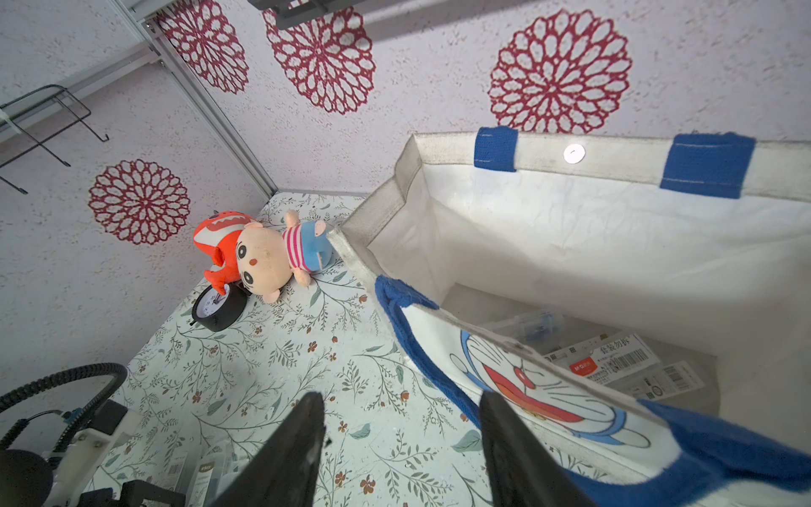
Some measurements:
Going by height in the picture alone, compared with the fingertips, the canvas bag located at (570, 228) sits higher.
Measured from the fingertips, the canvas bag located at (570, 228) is 9 inches away.
